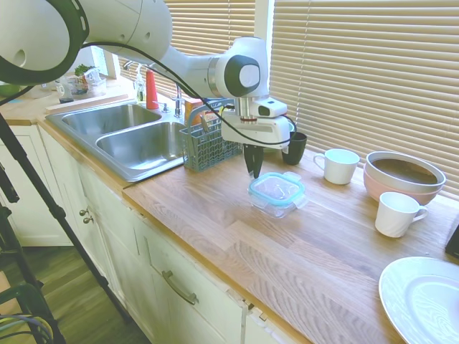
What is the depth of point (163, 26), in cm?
40.1
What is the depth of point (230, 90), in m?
0.573
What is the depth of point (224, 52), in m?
0.582
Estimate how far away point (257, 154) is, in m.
0.729
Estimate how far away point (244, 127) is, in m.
0.718
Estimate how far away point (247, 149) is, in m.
0.745
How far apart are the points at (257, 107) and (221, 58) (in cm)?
14.1
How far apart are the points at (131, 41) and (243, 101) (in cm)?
32.3
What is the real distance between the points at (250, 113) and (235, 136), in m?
0.103
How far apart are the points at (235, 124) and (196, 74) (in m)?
0.182
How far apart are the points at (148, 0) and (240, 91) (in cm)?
25.4
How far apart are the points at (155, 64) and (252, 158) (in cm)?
34.2
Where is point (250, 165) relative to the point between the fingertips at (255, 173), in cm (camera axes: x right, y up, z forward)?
-1.5, 2.4, -1.4
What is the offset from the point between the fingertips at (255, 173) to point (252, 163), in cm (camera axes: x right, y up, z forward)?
-1.1, 2.9, -1.7
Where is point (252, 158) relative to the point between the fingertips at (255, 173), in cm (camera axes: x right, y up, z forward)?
-1.0, 4.3, -2.8
